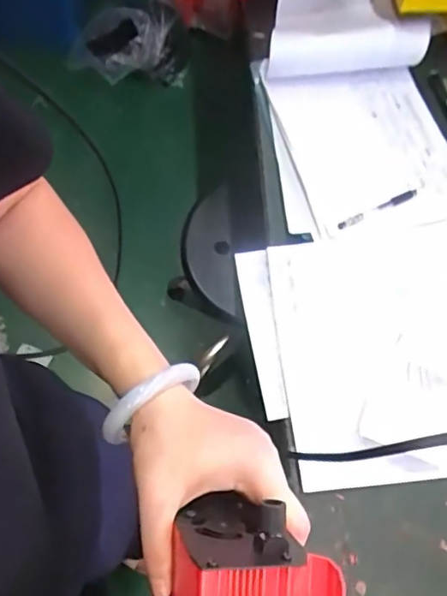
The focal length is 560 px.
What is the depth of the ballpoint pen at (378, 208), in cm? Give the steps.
Opposite edges: (337, 227), (417, 191)
Physical span parallel to the image plane ≈ 11.6 cm
Span in the image = √((417 - 337)² + (227 - 191)²) = 88 px
Depth = focal length · physical span / span in the image = 560 · 11.6 / 88 = 73.8 cm
